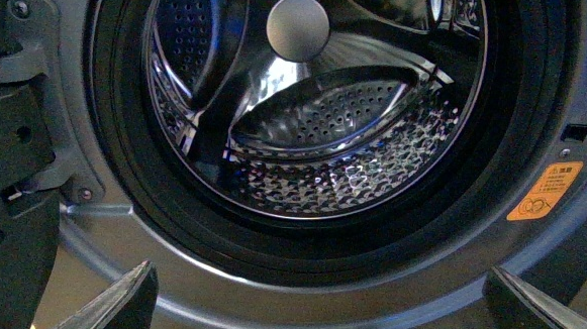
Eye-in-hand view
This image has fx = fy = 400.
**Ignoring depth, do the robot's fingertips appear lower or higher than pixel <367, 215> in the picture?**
In the picture, the robot's fingertips appear lower than pixel <367, 215>.

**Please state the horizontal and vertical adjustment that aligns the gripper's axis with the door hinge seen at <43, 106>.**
Shift 0.189 meters left and 0.022 meters down.

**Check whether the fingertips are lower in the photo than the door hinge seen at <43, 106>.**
Yes.

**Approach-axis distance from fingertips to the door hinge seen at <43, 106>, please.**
About 0.222 meters along the axis.

